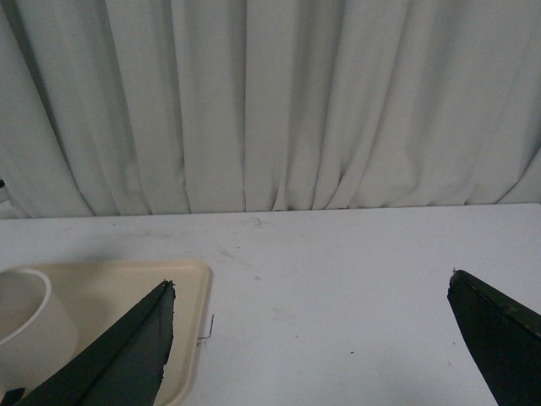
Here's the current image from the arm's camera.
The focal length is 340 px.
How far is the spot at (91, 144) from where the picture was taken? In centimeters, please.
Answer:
Approximately 52.5 cm.
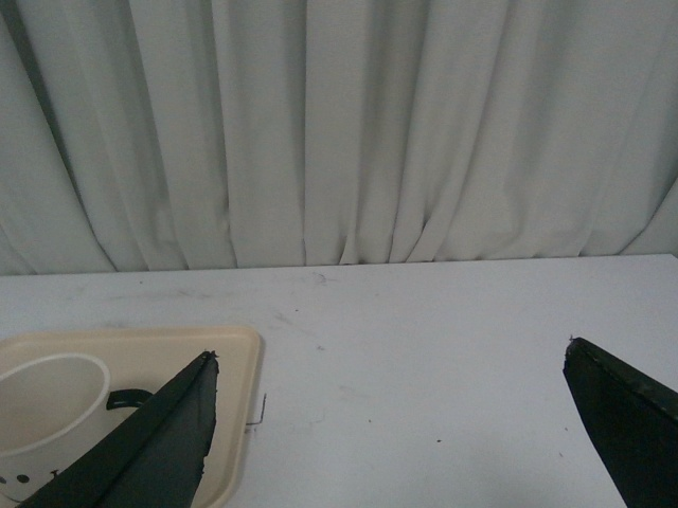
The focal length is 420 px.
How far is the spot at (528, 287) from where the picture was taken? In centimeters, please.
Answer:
Approximately 58.2 cm.
